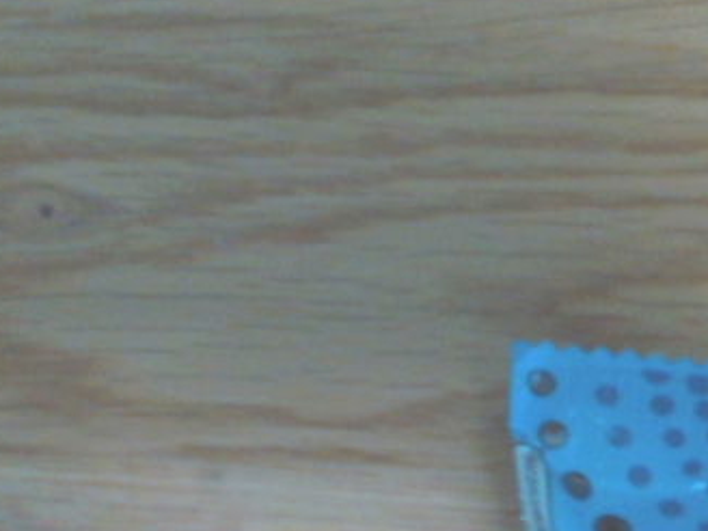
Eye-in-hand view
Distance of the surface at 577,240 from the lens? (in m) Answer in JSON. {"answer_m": 0.165}
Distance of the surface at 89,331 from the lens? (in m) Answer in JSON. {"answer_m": 0.164}
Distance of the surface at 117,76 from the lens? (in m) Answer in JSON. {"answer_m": 0.170}
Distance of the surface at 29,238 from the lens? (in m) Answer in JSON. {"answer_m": 0.166}
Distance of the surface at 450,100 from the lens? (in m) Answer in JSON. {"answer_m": 0.169}
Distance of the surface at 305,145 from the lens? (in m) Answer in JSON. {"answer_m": 0.168}
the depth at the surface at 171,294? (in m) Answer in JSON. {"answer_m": 0.165}
